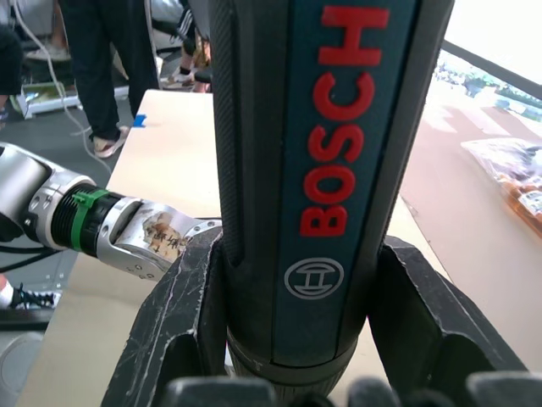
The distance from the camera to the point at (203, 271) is 65 mm.
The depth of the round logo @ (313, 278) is 65 mm.
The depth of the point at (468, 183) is 509 mm.
